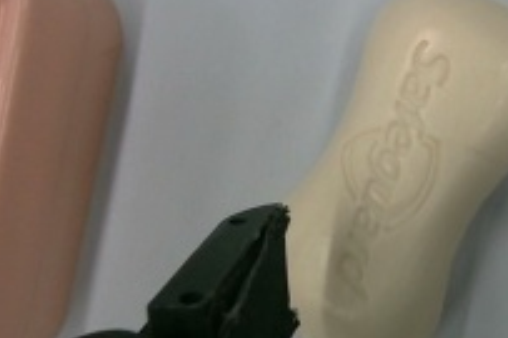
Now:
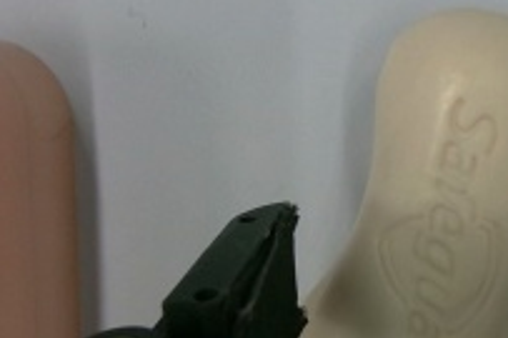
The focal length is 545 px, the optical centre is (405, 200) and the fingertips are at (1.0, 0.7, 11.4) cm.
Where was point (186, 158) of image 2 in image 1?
[206, 85]
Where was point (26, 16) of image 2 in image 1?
out of view
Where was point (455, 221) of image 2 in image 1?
[405, 136]
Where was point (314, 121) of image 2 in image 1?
[315, 66]
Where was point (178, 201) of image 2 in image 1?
[193, 120]
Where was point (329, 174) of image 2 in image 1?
[320, 107]
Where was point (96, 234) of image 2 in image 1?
[119, 141]
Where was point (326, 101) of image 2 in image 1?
[328, 51]
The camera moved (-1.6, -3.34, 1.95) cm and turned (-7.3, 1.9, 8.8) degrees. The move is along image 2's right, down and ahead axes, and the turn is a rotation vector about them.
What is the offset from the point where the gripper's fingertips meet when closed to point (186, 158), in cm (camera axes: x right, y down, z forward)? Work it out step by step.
In image 1: (206, 85)
Lens distortion: small
Corrected for the turn = (206, 85) rotated by (7.3, -1.9, -8.8) degrees = (157, 44)
Disparity in y = 44 - 158 = -114 px
Pixels from centre = 44 - 200 = -156 px
Depth = (focal length * move down - pixels from centre * move ahead) / disparity = (545 * (-3.34) - (-156) * 1.95) / (-114) = (-1820.3 - (-304.2)) / (-114) = -1516.1 / (-114) = 13.3 cm
Right of the camera = (x - centre x) * depth / focal length = (186 - 405) * 13.3 / 545 = -5.3 cm
Down from the camera = (y - centre y) * depth / focal length = (158 - 200) * 13.3 / 545 = -1.0 cm
Offset = (right, down, depth) - fingertips = (-5.3, -1.0, 13.3) - (1.0, 0.7, 11.4) = (-6.3, -1.7, 1.9) cm
Is that point where the fingertips would close? no
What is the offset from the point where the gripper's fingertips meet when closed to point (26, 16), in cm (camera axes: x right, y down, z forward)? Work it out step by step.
In image 1: out of view, so can't triangulate
Estimated depth ~ 13.3 cm
Right of the camera ~ -9.4 cm
Down from the camera ~ -4.6 cm
Offset = (right, down, depth) - fingertips = (-9.4, -4.6, 13.3) - (1.0, 0.7, 11.4) = (-10.4, -5.3, 1.9) cm
Is that point where the fingertips would close? no
